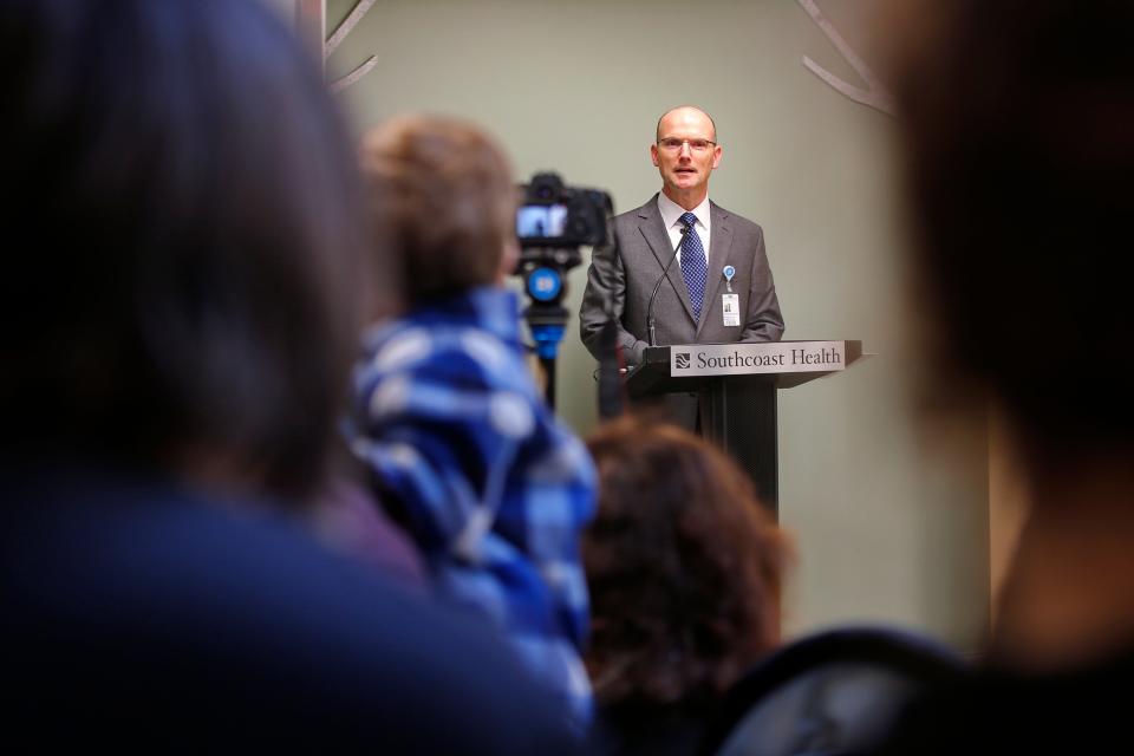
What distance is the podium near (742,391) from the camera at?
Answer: 433.5cm
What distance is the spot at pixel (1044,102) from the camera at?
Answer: 193.9cm
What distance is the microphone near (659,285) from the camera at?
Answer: 490.7cm
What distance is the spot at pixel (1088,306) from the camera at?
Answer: 193.4cm
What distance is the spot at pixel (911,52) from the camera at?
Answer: 199.0cm
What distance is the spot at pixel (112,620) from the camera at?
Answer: 184.3cm
